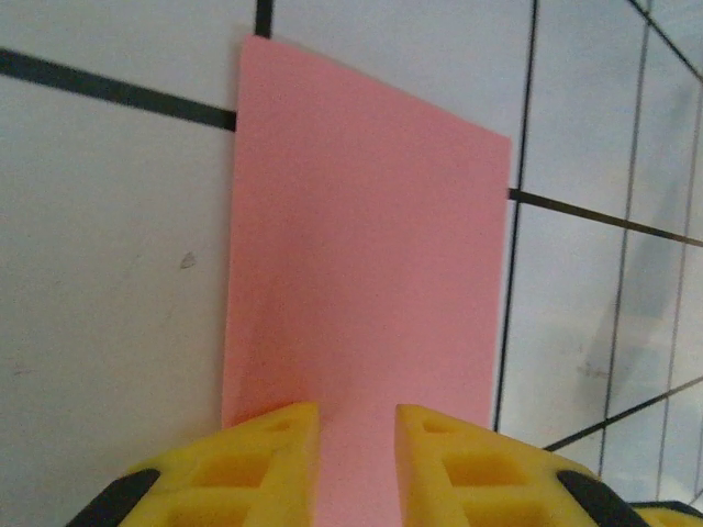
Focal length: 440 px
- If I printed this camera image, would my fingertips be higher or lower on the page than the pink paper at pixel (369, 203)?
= lower
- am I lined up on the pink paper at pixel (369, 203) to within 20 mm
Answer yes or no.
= no
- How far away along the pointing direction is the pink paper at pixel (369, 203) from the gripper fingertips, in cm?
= 3.5
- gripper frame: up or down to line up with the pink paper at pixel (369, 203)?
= up
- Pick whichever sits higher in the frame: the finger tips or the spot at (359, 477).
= the finger tips
